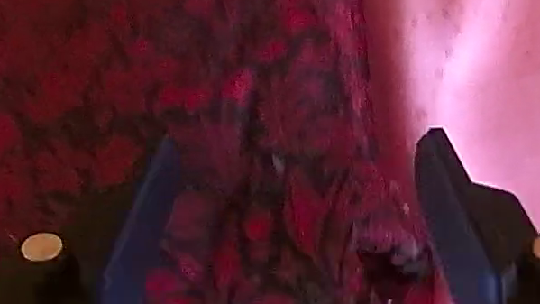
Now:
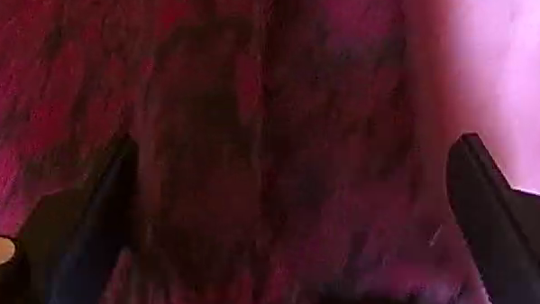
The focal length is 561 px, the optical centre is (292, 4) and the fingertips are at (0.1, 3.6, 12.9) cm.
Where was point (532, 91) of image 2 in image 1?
[459, 109]
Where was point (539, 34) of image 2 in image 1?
[466, 68]
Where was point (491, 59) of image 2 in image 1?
[428, 83]
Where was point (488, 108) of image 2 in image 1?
[425, 119]
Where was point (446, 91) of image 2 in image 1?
[393, 107]
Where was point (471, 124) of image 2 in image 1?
[421, 127]
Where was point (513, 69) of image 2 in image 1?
[445, 92]
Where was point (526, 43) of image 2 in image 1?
[456, 74]
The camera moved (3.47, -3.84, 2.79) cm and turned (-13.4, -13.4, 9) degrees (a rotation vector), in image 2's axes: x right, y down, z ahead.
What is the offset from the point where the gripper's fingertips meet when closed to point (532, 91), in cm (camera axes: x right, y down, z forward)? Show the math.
Match in image 1: (459, 109)
Lens distortion: noticeable, but triangulation still works here
Without the rotation = (459, 109) rotated by (13.4, 13.4, -9) degrees = (618, -60)
Disparity in y = -60 − 91 = -151 px
Pixels from centre = -60 − 4 = -64 px
Depth = (focal length × move down − pixels from centre × move ahead) ÷ disparity = (561 × (-3.84) − (-64) × 2.79) ÷ (-151) = (-2154.24 − (-178.56)) ÷ (-151) = -1975.68 ÷ (-151) = 13.1 cm
Right of the camera ≈ 6.0 cm
Down from the camera ≈ 2.2 cm
From the fingertips = (right, down, depth) − fingertips = (6.0, 2.2, 13.1) − (0.1, 3.6, 12.9) = (5.9, -1.4, 0.2) cm
Is that point where the fingertips would close? no
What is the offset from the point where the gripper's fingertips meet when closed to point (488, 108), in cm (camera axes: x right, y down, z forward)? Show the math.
Match in image 1: (425, 119)
Lens distortion: noticeable, but triangulation still works here
Without the rotation = (425, 119) rotated by (13.4, 13.4, -9) degrees = (579, -44)
Disparity in y = -44 − 108 = -152 px
Pixels from centre = -44 − 4 = -48 px
Depth = (focal length × move down − pixels from centre × move ahead) ÷ disparity = (561 × (-3.84) − (-48) × 2.79) ÷ (-152) = (-2154.24 − (-133.92)) ÷ (-152) = -2020.32 ÷ (-152) = 13.3 cm
Right of the camera ≈ 4.9 cm
Down from the camera ≈ 2.6 cm
From the fingertips = (right, down, depth) − fingertips = (4.9, 2.6, 13.3) − (0.1, 3.6, 12.9) = (4.8, -1.0, 0.4) cm
Is that point where the fingertips would close? maybe
